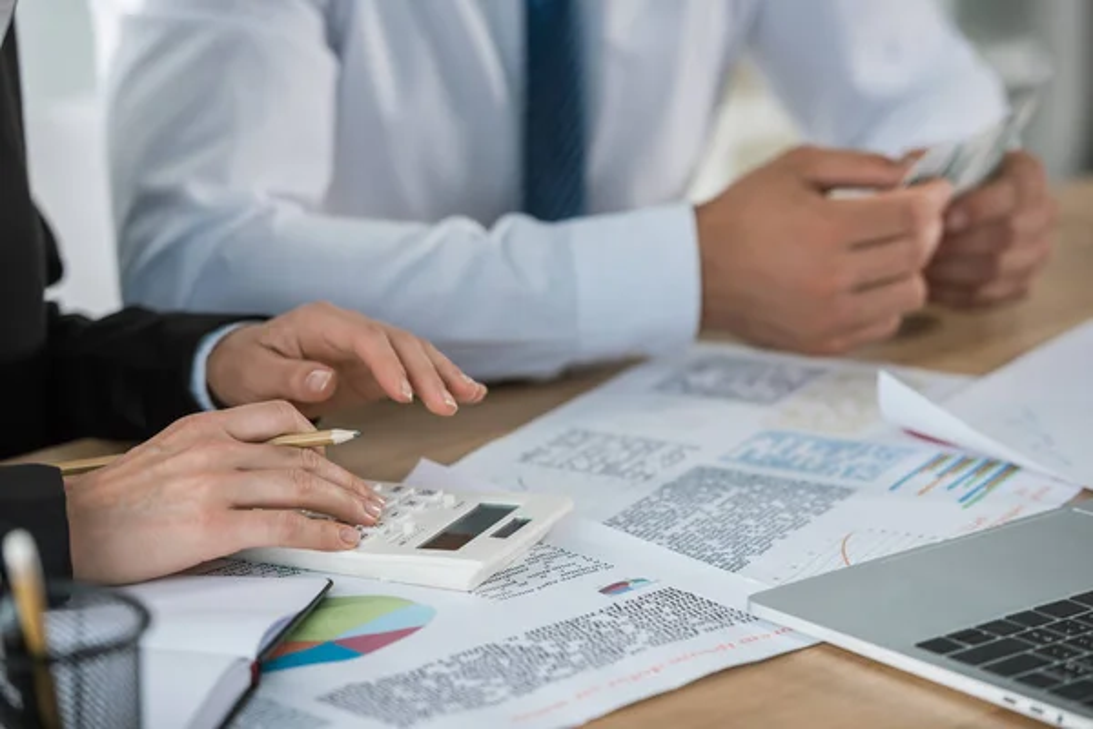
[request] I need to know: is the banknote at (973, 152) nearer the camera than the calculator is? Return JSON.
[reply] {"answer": false}
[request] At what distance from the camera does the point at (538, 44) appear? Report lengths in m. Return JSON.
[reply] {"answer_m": 1.58}
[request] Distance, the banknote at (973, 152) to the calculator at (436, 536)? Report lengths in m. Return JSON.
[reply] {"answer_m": 0.57}
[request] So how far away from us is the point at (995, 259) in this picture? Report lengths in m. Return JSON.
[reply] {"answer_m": 1.60}
